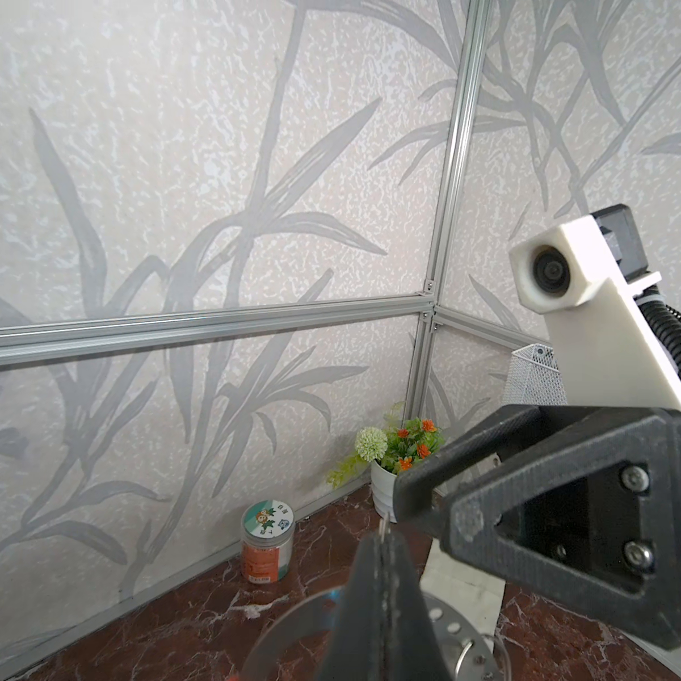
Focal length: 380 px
1. To keep the orange-labelled jar from colliding with the back corner stand potted flowers at [400, 444], which sideways direction in the image should it not be moved, left or right?
right
2. Which should a helper touch first if told to work through the objects from left to right in this photo, the back corner stand potted flowers at [400, 444] or the orange-labelled jar?
the orange-labelled jar
